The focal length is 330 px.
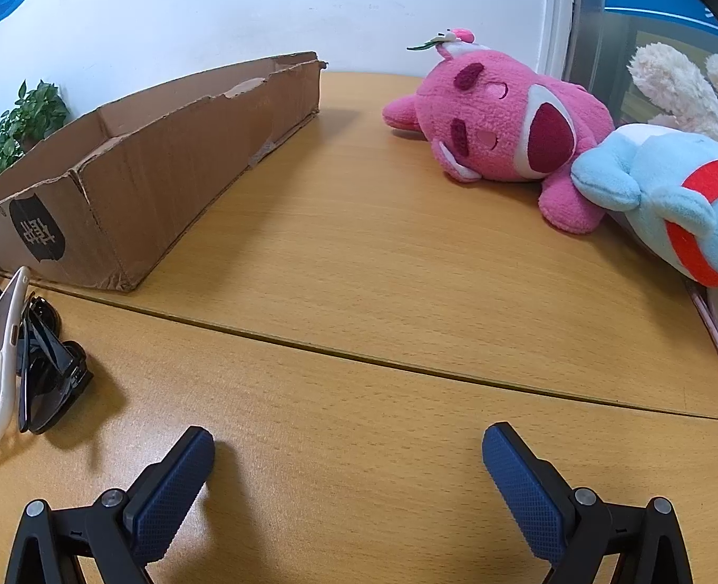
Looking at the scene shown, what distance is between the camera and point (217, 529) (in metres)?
0.081

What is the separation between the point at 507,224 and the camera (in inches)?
7.97

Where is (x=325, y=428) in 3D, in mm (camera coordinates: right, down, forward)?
(-12, 49, 110)

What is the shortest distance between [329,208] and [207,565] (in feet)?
0.659

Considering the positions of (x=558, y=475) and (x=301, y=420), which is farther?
(x=301, y=420)

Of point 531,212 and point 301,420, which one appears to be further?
point 531,212

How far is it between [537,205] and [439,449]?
8.28 inches

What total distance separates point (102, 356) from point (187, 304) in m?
0.056

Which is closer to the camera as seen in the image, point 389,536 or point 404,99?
point 389,536

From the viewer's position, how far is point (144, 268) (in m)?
0.160

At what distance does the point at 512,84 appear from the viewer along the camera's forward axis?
175mm

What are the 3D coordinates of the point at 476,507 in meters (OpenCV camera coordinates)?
(0.042, 0.073, 0.088)

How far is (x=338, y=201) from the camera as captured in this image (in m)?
0.213

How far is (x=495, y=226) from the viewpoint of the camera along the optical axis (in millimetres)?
200

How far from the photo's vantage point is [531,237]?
0.194m

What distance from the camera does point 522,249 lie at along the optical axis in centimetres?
18.4

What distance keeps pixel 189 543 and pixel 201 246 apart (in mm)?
162

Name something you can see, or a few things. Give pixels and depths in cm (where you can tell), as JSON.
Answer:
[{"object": "pink toy", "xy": [500, 131], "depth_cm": 18.9}, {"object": "sunglasses", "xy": [49, 368]}, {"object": "cream toy", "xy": [684, 88]}, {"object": "blue toy", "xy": [673, 204]}]
